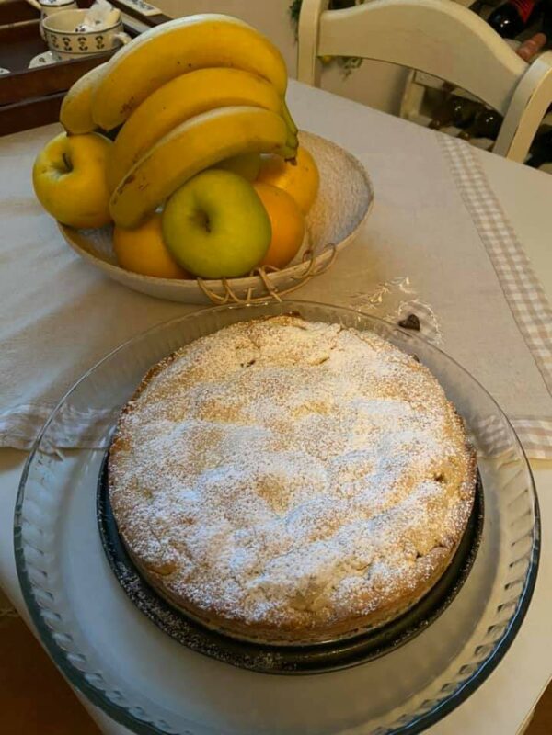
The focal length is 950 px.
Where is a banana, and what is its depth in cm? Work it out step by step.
Pixel: (180, 59)
Endpoints: (96, 86), (267, 39)
Size in the image = sqrt((267 - 96)^2 + (86 - 39)^2) = 177 px
Real size: about 14.2 cm
Depth = focal length * real size / size in the image = 950 * 14.2 / 177 = 76.2 cm
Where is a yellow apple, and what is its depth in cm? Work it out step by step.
Pixel: (74, 179)
Endpoints: (66, 133), (80, 227)
Size in the image = sqrt((80 - 66)^2 + (227 - 133)^2) = 95 px
Real size: about 7.8 cm
Depth = focal length * real size / size in the image = 950 * 7.8 / 95 = 78.0 cm
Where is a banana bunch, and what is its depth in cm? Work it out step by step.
Pixel: (181, 107)
Endpoints: (69, 133), (281, 58)
Size in the image = sqrt((281 - 69)^2 + (133 - 58)^2) = 225 px
Real size: about 17.8 cm
Depth = focal length * real size / size in the image = 950 * 17.8 / 225 = 75.2 cm
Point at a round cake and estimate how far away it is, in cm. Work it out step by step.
Pixel: (291, 479)
Endpoints: (109, 470), (473, 490)
Size in the image = sqrt((473 - 109)^2 + (490 - 470)^2) = 365 px
Real size: about 24.2 cm
Depth = focal length * real size / size in the image = 950 * 24.2 / 365 = 63.0 cm
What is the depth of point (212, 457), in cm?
64.4
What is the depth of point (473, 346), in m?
0.765
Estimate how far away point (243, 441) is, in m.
0.652
